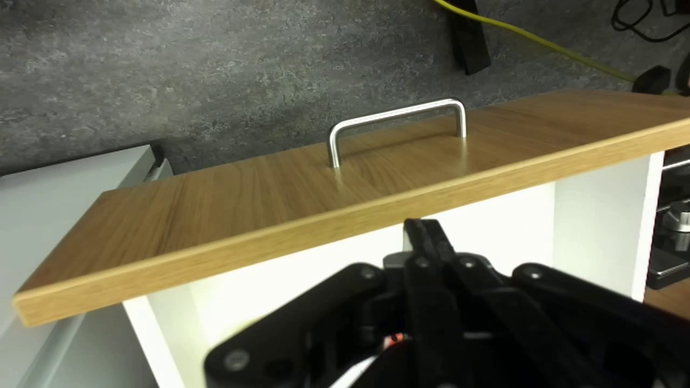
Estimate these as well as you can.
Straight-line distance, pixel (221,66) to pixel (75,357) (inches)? Approximately 29 in.
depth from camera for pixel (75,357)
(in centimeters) Roughly 37 cm.
